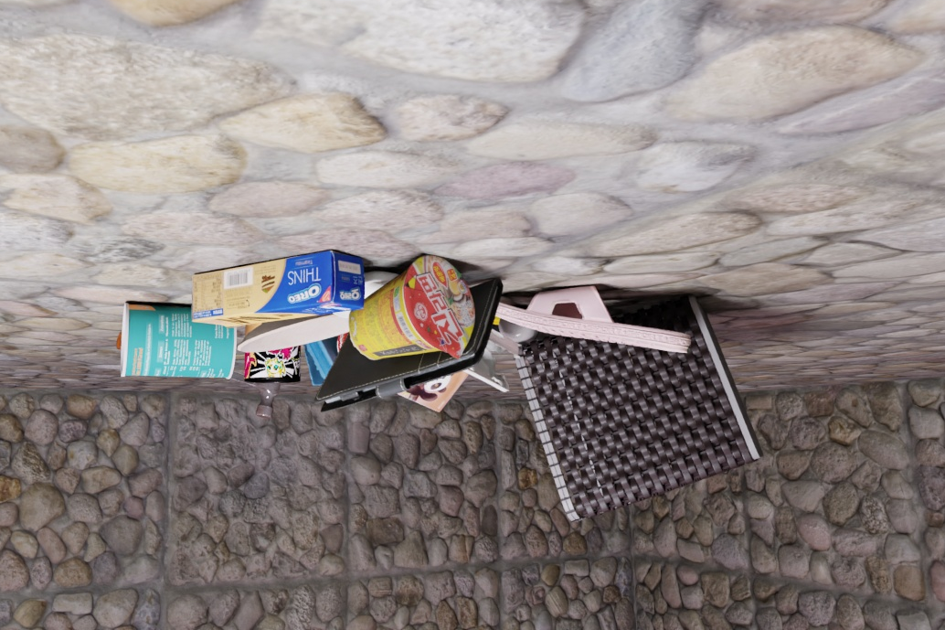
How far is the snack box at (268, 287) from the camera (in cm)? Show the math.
Edges: (192, 301), (364, 277)
True span parallel to the image plane ≈ 18.6 cm
Apparent span = sqrt((364 - 192)^2 + (301 - 277)^2) = 174 px
Focal length ≈ 840 px
Distance from the camera = focal length * true span / apparent span = 840 * 18.6 / 174 = 89.8 cm
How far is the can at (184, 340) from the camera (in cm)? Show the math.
Edges: (119, 340), (237, 342)
True span parallel to the image plane ≈ 16.1 cm
Apparent span = sqrt((237 - 119)^2 + (342 - 340)^2) = 118 px
Distance from the camera = focal length * true span / apparent span = 840 * 16.1 / 118 = 114.6 cm
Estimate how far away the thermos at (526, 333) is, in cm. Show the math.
Edges: (498, 309), (552, 321)
True span parallel to the image plane ≈ 8.3 cm
Apparent span = sqrt((552 - 498)^2 + (321 - 309)^2) = 55 px
Distance from the camera = focal length * true span / apparent span = 840 * 8.3 / 55 = 126.8 cm
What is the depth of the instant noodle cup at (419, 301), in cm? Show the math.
Edges: (349, 315), (475, 316)
True span parallel to the image plane ≈ 13.3 cm
Apparent span = sqrt((475 - 349)^2 + (316 - 315)^2) = 126 px
Distance from the camera = focal length * true span / apparent span = 840 * 13.3 / 126 = 88.7 cm
